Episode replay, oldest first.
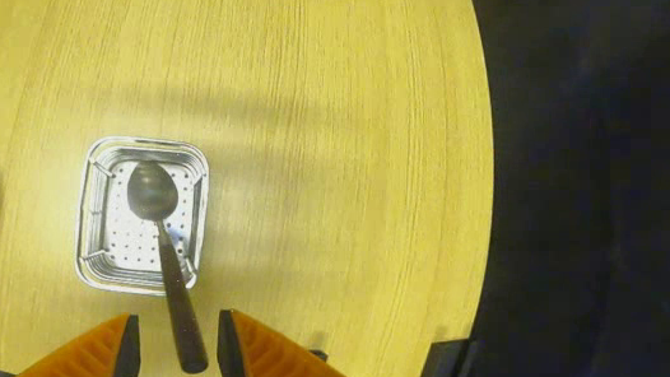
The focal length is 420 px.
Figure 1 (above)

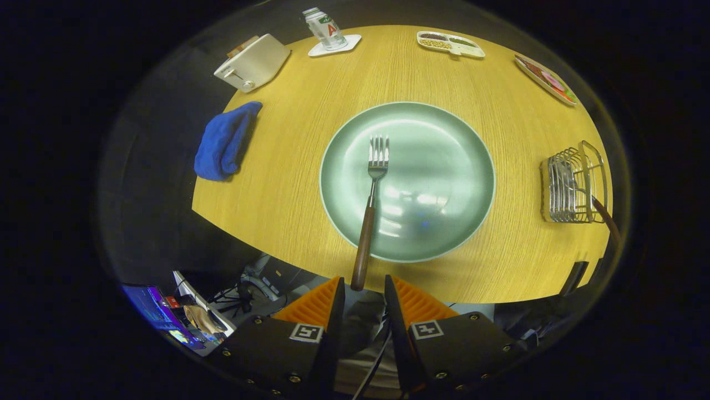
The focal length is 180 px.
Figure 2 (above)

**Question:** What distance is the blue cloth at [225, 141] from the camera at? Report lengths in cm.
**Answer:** The depth is 24.6 centimeters.

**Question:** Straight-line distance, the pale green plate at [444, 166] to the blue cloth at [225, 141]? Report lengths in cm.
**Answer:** Estimated: 36.1 centimeters.

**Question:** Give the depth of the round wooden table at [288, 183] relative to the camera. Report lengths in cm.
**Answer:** It's 26.6 centimeters away.

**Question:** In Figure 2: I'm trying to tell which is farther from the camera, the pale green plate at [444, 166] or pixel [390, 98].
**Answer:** pixel [390, 98]

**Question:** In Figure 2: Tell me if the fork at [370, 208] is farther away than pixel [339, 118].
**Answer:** No

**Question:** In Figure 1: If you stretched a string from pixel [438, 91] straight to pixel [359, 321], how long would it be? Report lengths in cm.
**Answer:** I'd say 26.4 centimeters.

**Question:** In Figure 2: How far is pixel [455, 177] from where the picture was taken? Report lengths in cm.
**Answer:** 19.2 centimeters or so.

